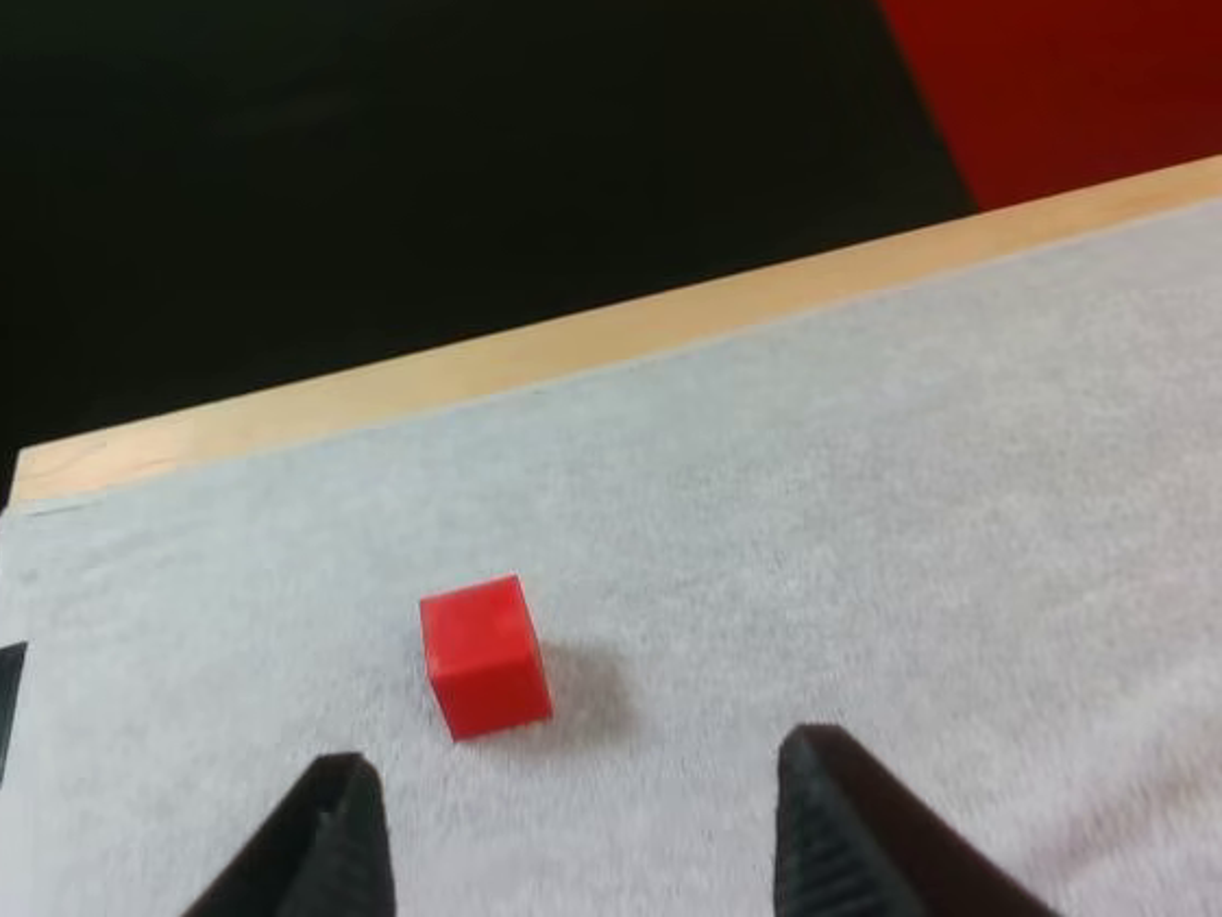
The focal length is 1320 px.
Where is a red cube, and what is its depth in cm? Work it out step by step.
Pixel: (482, 656)
Edge pixels: (463, 586), (501, 729)
Span in the image = sqrt((501 - 463)^2 + (729 - 586)^2) = 148 px
Actual span: about 5.3 cm
Distance from the camera = focal length * actual span / span in the image = 1320 * 5.3 / 148 = 47.3 cm
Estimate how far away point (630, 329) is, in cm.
64.0
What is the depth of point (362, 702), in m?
0.502
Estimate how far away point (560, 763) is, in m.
0.469
